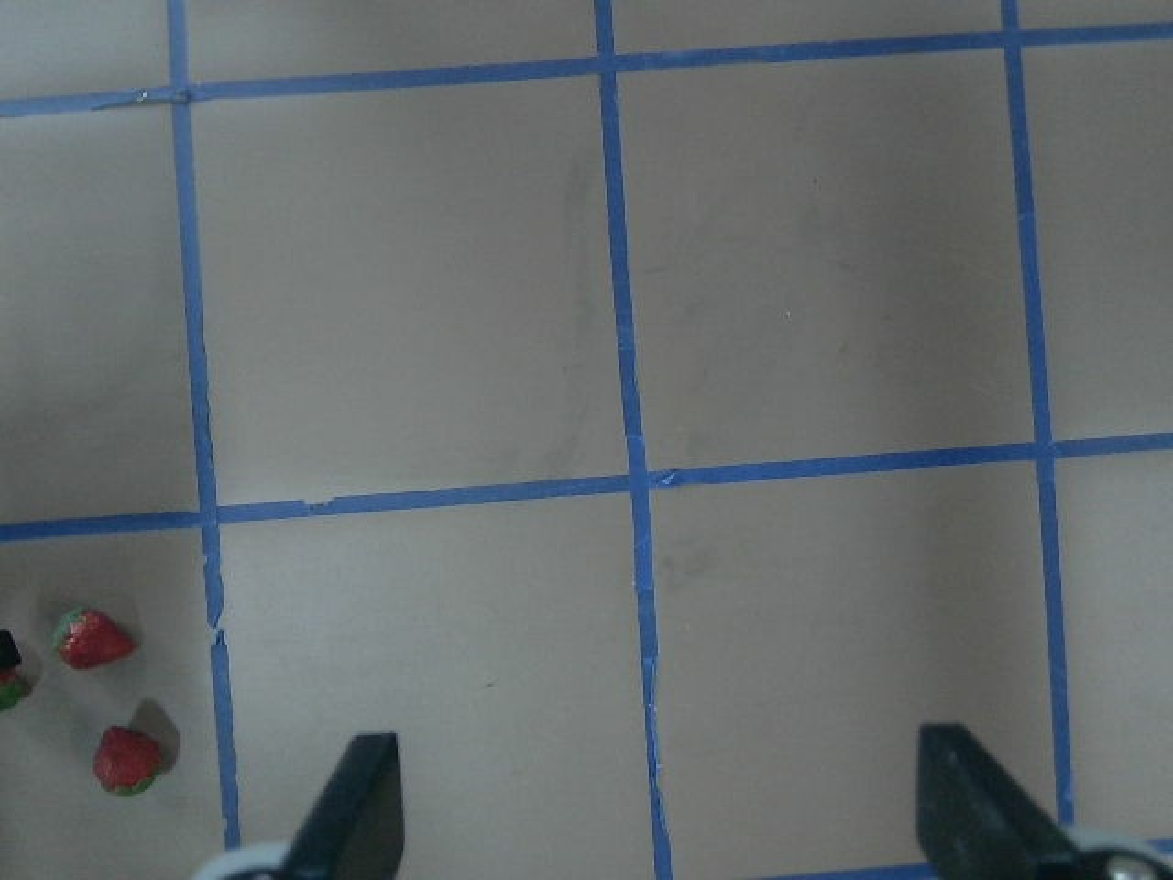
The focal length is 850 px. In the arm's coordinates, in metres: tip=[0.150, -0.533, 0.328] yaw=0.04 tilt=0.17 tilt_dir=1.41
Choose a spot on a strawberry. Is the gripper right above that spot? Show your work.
Strawberry: pixel (87, 640)
Going straight down, the gripper lands at: (599, 580)
Error right in the image ≈ -0.277 m
Error up in the image ≈ -0.023 m
Image right, in the arm's axes = (cos(yaw), sin(yaw)) = (cos(0.04), sin(0.04)) = (0.999, 0.040)
Image up, in the arm's axes = (-sin(yaw), cos(yaw)) = (-0.040, 0.999)
Move = error right * image right + error up * image up = -0.277 * (0.999, 0.040) + (-0.023) * (-0.040, 0.999) = (-0.276, -0.034) m
Goal = tip + move = (0.150, -0.533) + (-0.276, -0.034) = (-0.126, -0.567) m
Length of the move = sqrt((-0.276)^2 + (-0.034)^2) = 0.278 m
Lined up (within 0.02 m)? 0.278 >= 0.02, so no
